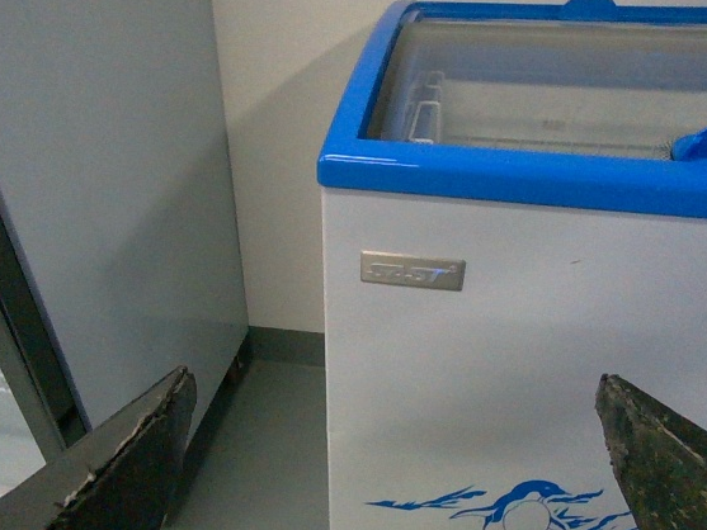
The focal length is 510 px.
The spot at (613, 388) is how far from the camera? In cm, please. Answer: 9.6
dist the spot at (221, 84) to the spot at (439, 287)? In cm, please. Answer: 69.6
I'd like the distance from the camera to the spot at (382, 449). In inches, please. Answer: 17.6
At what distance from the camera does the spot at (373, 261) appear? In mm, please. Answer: 356
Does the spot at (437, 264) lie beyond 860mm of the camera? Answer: no
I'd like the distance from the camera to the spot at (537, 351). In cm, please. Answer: 37.0
